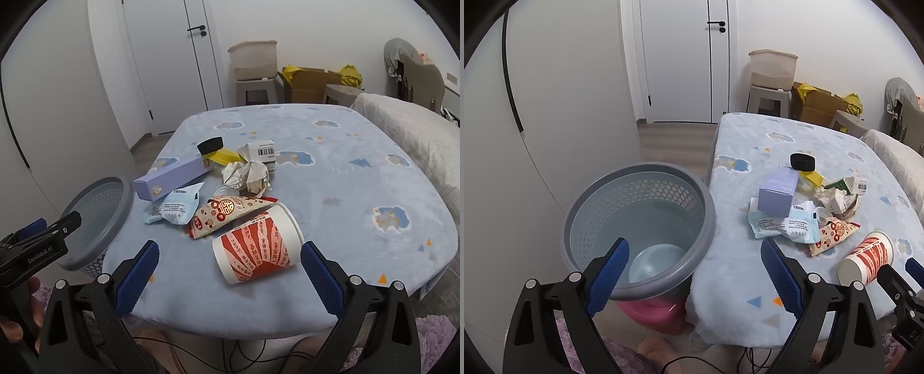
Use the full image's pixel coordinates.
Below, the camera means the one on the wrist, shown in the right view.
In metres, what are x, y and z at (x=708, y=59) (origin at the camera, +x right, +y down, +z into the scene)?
(0.112, -1.157, 1.168)

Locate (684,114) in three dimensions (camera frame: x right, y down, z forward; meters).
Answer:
(-0.098, -0.800, 1.602)

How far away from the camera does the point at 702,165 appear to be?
3.773 feet

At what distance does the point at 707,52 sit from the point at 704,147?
86.2 centimetres

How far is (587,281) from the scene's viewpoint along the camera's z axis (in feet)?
0.218

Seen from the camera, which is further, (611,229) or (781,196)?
(611,229)

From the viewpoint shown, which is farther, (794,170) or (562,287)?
(794,170)

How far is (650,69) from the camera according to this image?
1.316 meters

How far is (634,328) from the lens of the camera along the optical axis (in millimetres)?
492

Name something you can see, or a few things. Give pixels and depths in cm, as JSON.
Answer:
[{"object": "grey basket", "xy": [637, 230], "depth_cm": 43.4}, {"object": "grey stool", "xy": [769, 92], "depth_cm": 97.9}, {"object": "white door", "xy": [683, 57], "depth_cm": 119.3}]

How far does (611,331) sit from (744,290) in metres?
0.625

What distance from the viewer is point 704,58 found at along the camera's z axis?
116.7cm

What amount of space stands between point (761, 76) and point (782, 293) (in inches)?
51.42

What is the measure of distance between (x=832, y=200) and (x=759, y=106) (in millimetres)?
1250

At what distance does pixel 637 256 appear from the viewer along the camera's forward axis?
1.447 feet

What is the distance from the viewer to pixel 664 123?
67.41 inches

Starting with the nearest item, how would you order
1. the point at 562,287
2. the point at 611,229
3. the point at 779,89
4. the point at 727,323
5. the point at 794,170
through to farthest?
the point at 562,287
the point at 727,323
the point at 794,170
the point at 611,229
the point at 779,89

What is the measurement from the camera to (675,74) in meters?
1.319
